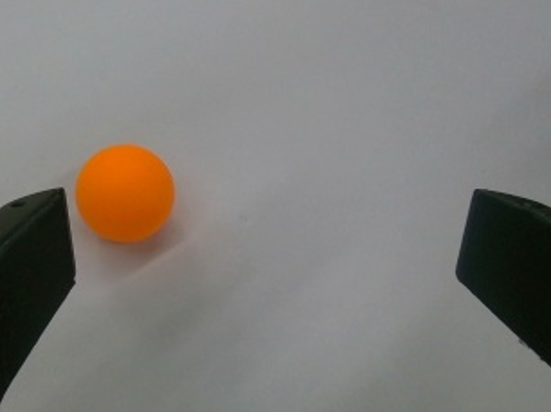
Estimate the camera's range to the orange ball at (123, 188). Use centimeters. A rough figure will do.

~15 cm

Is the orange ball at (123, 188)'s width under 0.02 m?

no

